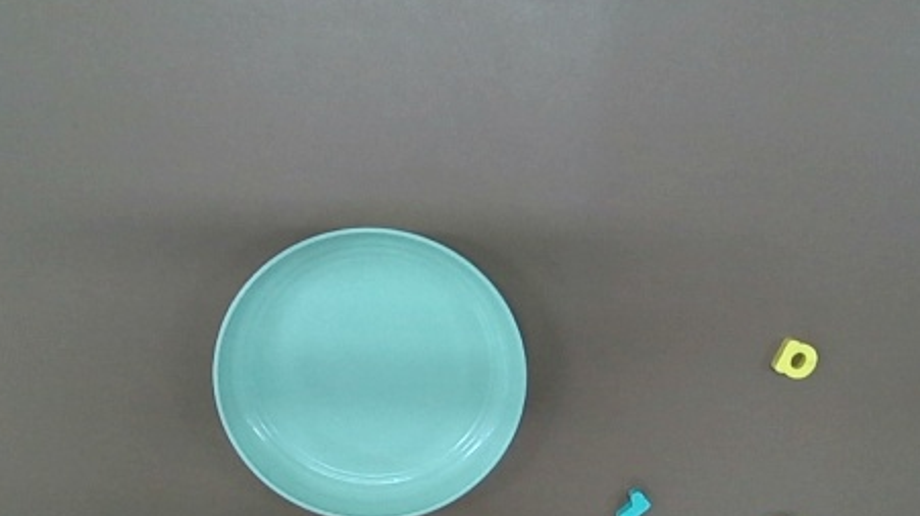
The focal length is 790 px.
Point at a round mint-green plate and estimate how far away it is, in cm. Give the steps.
Location: (372, 376)
Endpoints: (215, 375), (525, 375)
Apparent span = 525 - 215 = 310 px
Physical span ≈ 19.6 cm
Depth = focal length × physical span / apparent span = 790 × 19.6 / 310 = 49.9 cm
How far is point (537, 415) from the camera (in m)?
0.535
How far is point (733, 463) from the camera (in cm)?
54.6
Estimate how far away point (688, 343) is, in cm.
52.5
